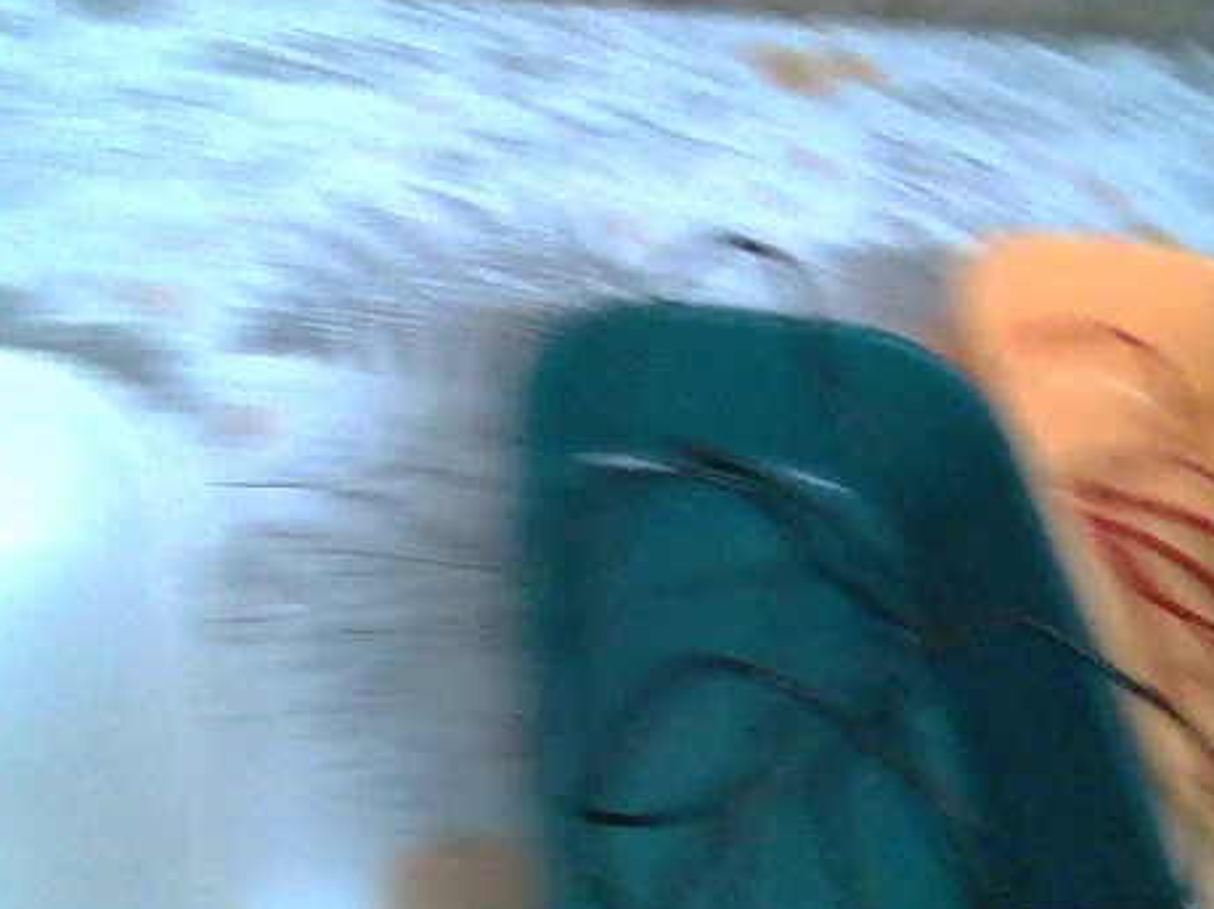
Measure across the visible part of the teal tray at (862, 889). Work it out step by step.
Real size ~ 15.8 cm
Edge pixels: (543, 793), (1132, 747)
Apparent size = sqrt((1132 - 543)**2 + (793 - 747)**2) = 591 px
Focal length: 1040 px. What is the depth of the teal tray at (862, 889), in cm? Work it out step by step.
Depth = focal length * real size / apparent size = 1040 * 15.8 / 591 = 27.8 cm
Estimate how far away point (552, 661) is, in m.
0.309
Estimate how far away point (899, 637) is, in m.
0.346
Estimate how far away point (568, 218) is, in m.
0.409
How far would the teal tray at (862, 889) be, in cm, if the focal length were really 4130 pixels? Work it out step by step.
Depth = focal length * real size / apparent size = 4130 * 15.8 / 591 = 110.4 cm
